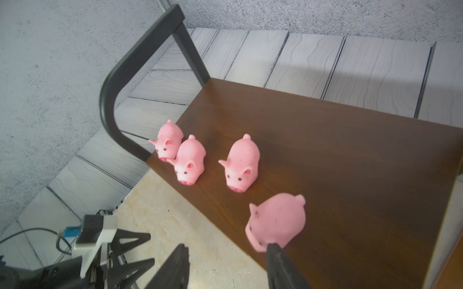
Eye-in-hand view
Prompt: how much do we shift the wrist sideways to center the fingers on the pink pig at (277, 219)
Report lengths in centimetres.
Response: 3.0 right

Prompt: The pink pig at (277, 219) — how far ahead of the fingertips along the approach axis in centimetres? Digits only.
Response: 2.3

